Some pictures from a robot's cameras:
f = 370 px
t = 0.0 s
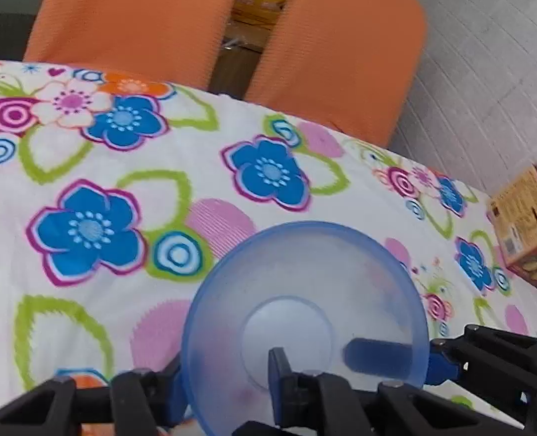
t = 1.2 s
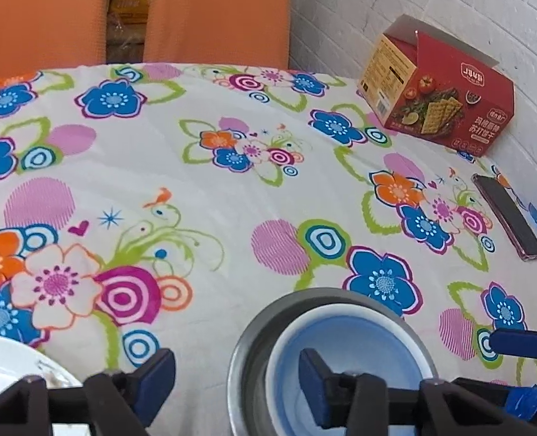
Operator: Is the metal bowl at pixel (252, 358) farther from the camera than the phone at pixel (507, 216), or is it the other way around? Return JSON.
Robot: {"value": "phone"}
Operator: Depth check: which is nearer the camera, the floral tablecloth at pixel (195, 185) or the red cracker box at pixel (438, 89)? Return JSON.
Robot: {"value": "floral tablecloth"}
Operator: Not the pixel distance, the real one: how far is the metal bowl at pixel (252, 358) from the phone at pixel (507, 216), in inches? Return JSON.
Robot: {"value_in": 18.6}
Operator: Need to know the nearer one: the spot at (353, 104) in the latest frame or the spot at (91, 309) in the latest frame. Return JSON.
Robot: {"value": "spot at (91, 309) in the latest frame"}
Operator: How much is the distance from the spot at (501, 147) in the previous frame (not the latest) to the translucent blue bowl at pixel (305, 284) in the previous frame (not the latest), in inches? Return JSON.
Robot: {"value_in": 31.2}
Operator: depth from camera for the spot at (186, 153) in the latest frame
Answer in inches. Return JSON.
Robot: {"value_in": 14.1}
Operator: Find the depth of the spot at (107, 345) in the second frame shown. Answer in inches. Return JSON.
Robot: {"value_in": 8.4}
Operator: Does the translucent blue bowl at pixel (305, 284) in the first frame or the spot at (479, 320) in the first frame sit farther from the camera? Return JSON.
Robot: {"value": "spot at (479, 320) in the first frame"}
